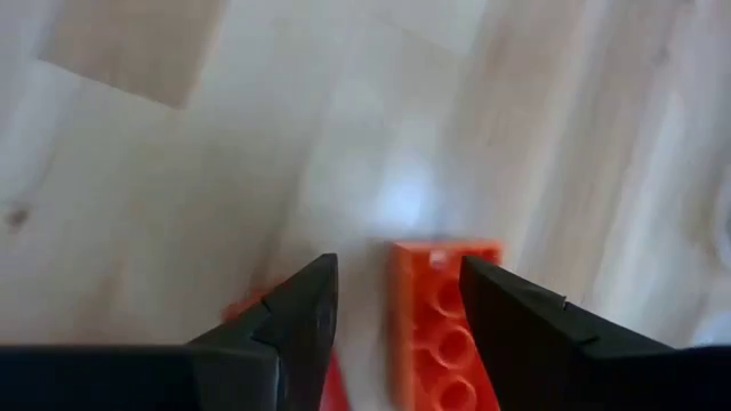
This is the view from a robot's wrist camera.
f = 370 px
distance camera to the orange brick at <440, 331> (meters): 0.119
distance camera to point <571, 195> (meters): 0.147
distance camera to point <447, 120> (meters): 0.139
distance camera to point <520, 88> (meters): 0.144
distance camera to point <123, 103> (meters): 0.122
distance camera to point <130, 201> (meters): 0.121
